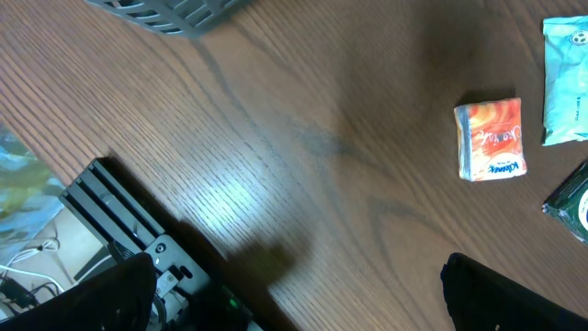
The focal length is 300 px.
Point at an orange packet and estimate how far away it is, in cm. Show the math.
Position in the image: (489, 120)
Endpoints: (487, 103), (493, 178)
Size in the image = sqrt((493 - 487)^2 + (178 - 103)^2) = 75 px
Real size: about 7.0 cm
Depth = focal length * real size / size in the image = 300 * 7.0 / 75 = 28.0 cm
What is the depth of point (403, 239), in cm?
31.4
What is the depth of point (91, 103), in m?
0.32
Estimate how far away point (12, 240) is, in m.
0.34
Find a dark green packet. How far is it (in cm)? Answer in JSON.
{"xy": [566, 202], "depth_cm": 28.7}
